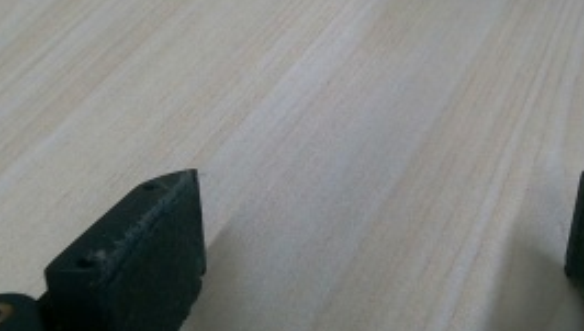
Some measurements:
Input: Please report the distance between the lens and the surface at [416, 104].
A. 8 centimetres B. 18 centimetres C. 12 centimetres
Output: C
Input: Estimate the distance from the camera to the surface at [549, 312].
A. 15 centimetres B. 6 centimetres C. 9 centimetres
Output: C
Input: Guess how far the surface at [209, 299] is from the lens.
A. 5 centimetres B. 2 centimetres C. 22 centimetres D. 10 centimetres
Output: D
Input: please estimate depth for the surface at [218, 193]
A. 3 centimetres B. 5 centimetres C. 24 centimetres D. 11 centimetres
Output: D
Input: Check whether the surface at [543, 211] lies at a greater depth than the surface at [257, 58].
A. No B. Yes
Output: A
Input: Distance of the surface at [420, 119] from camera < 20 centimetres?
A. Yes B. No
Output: A
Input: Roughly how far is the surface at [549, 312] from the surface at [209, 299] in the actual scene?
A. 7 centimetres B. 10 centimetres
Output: A
